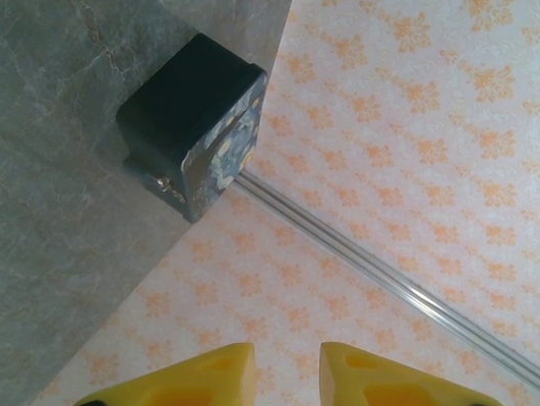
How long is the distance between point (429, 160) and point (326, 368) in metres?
0.625

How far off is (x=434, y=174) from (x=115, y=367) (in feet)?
2.125

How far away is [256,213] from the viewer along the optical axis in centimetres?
92.8

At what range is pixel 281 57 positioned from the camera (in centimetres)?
65.7

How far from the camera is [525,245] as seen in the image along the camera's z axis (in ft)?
2.141

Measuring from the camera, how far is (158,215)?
23.14 inches

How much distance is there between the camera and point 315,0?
0.559 m

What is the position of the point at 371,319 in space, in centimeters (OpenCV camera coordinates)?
(22.2, 25.3, 85.7)

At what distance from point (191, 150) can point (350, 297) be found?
2.097 ft

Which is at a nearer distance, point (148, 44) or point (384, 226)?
point (148, 44)

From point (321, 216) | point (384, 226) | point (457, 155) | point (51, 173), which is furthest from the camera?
point (321, 216)

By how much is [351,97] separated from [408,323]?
0.522 m

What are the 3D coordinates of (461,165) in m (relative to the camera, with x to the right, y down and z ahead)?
(0.299, -0.059, 0.617)

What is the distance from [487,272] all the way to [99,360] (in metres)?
0.734

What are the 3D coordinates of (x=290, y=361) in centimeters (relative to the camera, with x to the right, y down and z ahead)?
(4.0, 31.3, 77.8)

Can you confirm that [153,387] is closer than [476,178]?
Yes

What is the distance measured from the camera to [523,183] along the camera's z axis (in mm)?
578

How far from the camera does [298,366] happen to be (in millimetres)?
777

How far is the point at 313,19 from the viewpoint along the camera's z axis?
582 millimetres

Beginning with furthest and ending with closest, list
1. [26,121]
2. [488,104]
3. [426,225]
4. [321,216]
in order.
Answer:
[321,216], [426,225], [488,104], [26,121]

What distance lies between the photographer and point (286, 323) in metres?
0.815

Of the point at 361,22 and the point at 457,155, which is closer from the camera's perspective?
the point at 361,22

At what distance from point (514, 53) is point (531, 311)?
52.6cm
